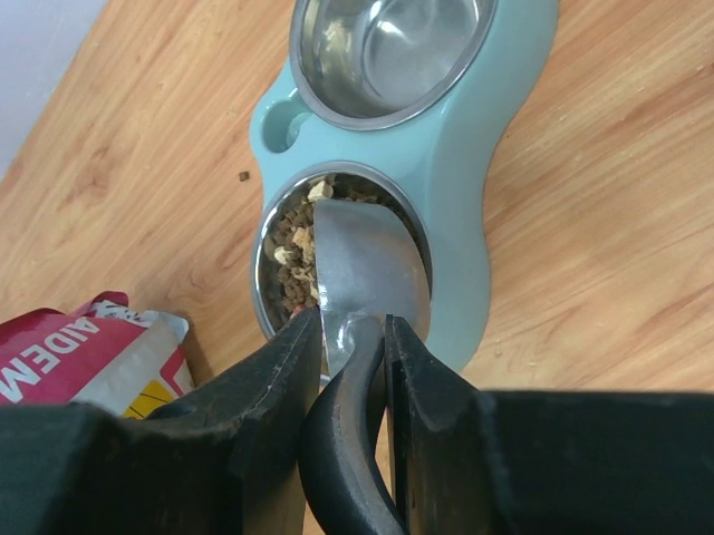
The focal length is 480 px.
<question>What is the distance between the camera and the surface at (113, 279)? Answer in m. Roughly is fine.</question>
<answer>0.51 m</answer>
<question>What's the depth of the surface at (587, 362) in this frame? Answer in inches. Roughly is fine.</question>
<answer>10 in</answer>
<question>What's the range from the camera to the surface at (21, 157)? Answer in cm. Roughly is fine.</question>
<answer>64 cm</answer>
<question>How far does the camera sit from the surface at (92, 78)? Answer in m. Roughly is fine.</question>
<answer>0.54 m</answer>
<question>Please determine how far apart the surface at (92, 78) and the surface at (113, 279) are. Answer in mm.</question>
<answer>229 mm</answer>
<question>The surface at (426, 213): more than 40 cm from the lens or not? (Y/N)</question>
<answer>N</answer>
